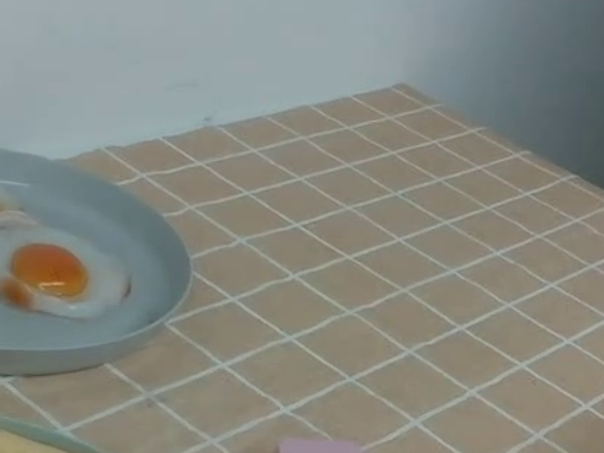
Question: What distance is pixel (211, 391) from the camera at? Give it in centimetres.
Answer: It's roughly 58.0 cm from the lens.

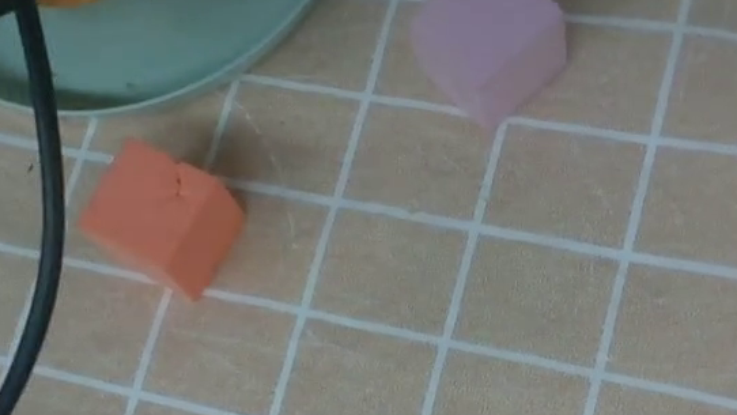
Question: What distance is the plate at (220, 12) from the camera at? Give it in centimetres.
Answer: It's roughly 45.0 cm from the lens.

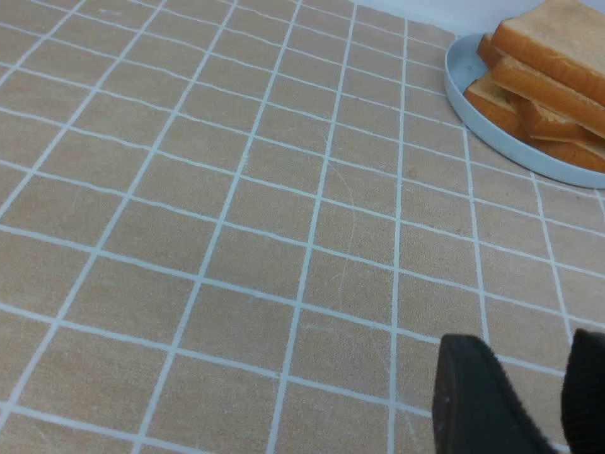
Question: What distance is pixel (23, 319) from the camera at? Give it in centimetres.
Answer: It's roughly 23.1 cm from the lens.

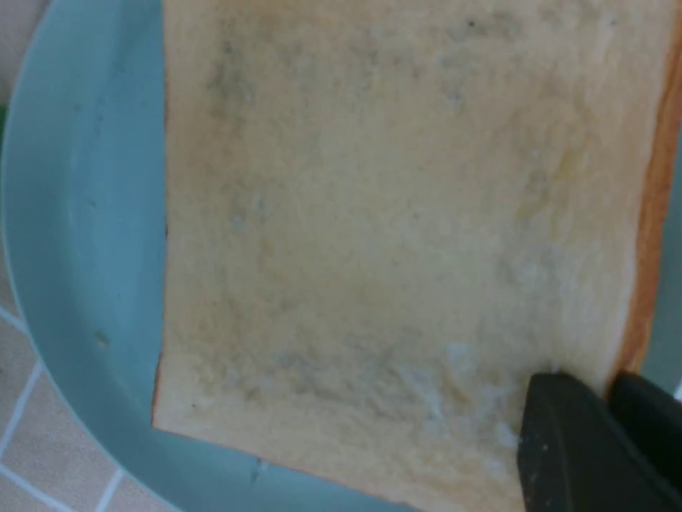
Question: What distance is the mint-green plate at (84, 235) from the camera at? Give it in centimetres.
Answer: It's roughly 19.9 cm from the lens.

